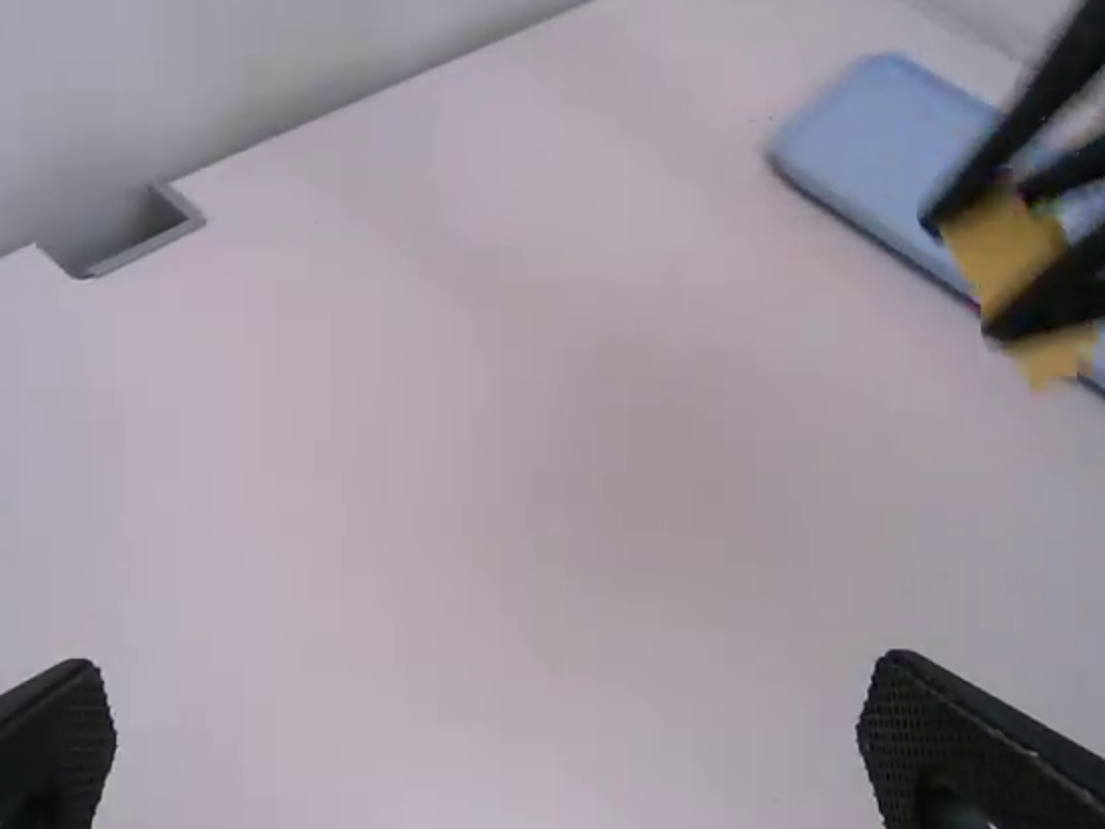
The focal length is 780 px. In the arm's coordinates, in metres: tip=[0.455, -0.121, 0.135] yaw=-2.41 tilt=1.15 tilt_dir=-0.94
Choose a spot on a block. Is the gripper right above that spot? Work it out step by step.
Block: at (1013, 259)
Spot straight below the gripper: below the picture
Offset right in the picture: about 0.135 m
Offset up in the picture: about 0.118 m
Picture right, in the arm's axes = (cos(yaw), sin(yaw)) = (cos(-2.41), sin(-2.41)) = (-0.744, -0.668)
Picture up, in the arm's axes = (-sin(yaw), cos(yaw)) = (0.668, -0.744)
Move = offset right * picture right + offset up * picture up = 0.135 * (-0.744, -0.668) + 0.118 * (0.668, -0.744) = (-0.022, -0.178) m
Target = tip + move = (0.455, -0.121) + (-0.022, -0.178) = (0.433, -0.299) m
Distance to move = sqrt((-0.022)^2 + (-0.178)^2) = 0.179 m
Lined up (within 0.02 m)? 0.179 >= 0.02, so no
